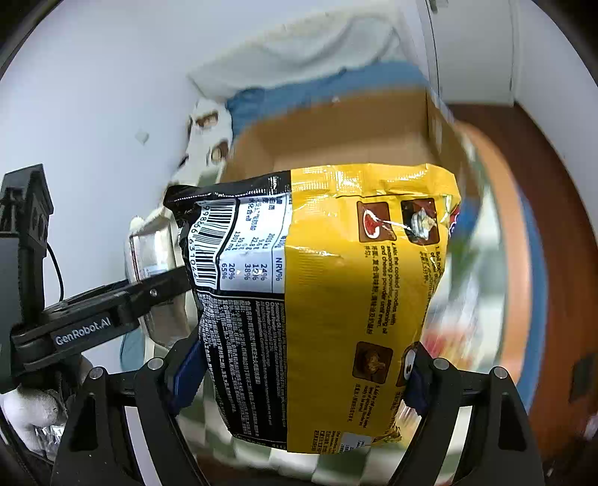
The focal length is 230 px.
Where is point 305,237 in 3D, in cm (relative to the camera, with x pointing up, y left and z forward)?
(0.5, -0.2, 7.0)

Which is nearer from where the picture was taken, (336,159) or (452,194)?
(452,194)

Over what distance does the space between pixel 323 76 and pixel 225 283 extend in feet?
5.294

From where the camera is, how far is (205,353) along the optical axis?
0.087 metres

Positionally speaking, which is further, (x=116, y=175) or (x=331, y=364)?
(x=116, y=175)

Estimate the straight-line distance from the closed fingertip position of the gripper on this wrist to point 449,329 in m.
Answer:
0.208

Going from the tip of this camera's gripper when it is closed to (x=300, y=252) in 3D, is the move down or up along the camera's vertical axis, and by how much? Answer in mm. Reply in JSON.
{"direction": "up", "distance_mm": 37}

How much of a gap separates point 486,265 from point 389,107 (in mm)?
296

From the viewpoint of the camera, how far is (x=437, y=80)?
115.2 cm

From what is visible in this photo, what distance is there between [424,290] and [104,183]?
123.3 centimetres

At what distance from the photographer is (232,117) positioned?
1.313m

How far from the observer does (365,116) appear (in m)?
0.347

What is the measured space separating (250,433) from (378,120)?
1.475 feet

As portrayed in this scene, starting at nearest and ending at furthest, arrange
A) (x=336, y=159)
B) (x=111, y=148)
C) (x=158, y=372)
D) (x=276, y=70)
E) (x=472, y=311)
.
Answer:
(x=158, y=372), (x=472, y=311), (x=336, y=159), (x=111, y=148), (x=276, y=70)

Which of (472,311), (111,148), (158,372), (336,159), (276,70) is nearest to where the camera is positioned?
(158,372)

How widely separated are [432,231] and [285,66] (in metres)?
1.674

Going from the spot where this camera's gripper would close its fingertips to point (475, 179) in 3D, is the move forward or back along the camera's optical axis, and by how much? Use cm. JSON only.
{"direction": "forward", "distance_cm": 5.6}

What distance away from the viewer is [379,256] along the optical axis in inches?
2.57

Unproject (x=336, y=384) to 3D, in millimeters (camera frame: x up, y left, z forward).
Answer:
(-48, -14, 74)

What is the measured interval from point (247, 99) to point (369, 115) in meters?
1.358

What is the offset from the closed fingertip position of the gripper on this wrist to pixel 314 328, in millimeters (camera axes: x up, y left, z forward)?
(12, -4, -57)

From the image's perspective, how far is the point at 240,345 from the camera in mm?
78

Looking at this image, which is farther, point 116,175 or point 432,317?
point 116,175

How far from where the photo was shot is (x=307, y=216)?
7.4cm

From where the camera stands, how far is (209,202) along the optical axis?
0.278ft

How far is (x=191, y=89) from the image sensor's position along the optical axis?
125.9 cm

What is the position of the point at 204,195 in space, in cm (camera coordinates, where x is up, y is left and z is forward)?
(2.3, 3.7, 8.4)
